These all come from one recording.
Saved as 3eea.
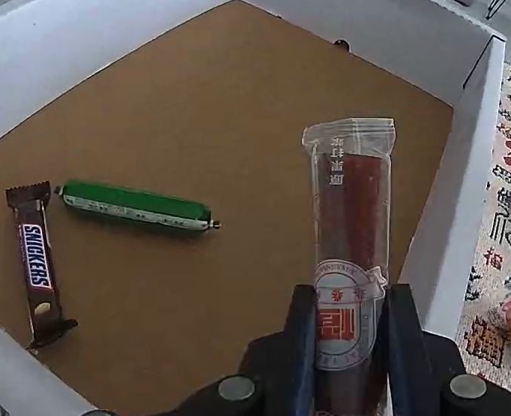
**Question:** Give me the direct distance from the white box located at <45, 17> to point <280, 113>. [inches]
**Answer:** Straight line: 8.2 inches.

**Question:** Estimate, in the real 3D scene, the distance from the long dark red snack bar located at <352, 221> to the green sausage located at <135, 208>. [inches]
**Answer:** approx 7.6 inches

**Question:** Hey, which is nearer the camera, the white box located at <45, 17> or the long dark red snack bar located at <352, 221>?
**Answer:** Going with the long dark red snack bar.

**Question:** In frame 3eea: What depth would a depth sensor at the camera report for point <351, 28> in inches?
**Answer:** The camera is 18.3 inches from point <351, 28>.

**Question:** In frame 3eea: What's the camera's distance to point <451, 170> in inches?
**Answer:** Looks like 11.6 inches.

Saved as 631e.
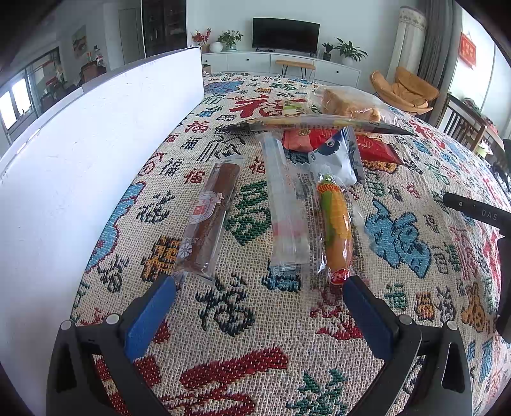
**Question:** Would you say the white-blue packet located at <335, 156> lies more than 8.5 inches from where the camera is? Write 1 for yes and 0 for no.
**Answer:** 0

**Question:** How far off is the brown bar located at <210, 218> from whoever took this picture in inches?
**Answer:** Close to 4.7 inches.

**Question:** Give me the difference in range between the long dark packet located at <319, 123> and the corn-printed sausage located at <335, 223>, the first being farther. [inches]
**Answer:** My estimate is 2.5 inches.

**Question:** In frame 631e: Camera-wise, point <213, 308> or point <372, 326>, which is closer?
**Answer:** Point <372, 326> is closer to the camera.

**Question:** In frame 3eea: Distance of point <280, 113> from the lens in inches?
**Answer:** It's 15.2 inches away.

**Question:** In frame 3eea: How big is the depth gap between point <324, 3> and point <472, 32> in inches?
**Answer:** It's 2.5 inches deeper.

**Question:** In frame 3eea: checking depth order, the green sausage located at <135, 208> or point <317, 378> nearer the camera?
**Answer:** Closer: point <317, 378>

